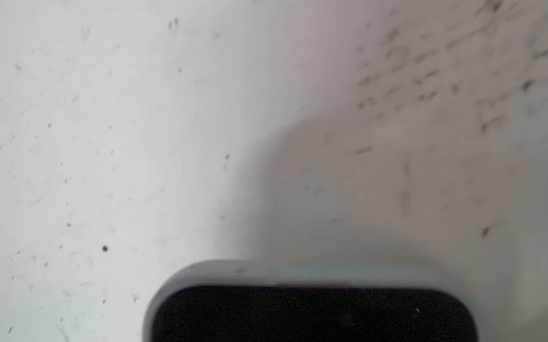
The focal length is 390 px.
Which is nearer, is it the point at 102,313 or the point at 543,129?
the point at 543,129

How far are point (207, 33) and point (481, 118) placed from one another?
0.242ft

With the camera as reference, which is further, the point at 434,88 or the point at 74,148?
the point at 74,148

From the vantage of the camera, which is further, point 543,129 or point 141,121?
point 141,121

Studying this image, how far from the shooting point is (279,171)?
108 mm

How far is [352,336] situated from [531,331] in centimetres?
4.3

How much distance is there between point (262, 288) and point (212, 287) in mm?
11

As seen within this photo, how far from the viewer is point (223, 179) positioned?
0.116 metres

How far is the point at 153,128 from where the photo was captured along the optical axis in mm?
125

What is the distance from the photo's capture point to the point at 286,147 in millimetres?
106

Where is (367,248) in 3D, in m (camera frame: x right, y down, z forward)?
(0.024, 0.019, 0.100)

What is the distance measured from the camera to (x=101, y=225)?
0.466 ft

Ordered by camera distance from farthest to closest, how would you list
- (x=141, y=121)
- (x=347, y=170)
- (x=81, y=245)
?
(x=81, y=245) > (x=141, y=121) > (x=347, y=170)

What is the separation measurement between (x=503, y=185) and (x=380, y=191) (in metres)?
0.028

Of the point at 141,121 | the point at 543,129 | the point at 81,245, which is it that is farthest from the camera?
the point at 81,245

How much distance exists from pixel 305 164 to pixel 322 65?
0.024m

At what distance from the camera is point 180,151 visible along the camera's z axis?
12.2 centimetres

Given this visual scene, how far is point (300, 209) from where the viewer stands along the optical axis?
107 millimetres

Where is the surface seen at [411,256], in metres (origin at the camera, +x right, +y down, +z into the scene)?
(0.034, 0.020, 0.095)

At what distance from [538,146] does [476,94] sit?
0.017 meters

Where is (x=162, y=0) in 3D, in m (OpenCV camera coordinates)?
(-0.031, -0.046, 0.117)

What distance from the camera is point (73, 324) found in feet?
0.516

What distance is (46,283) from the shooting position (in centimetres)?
16.1
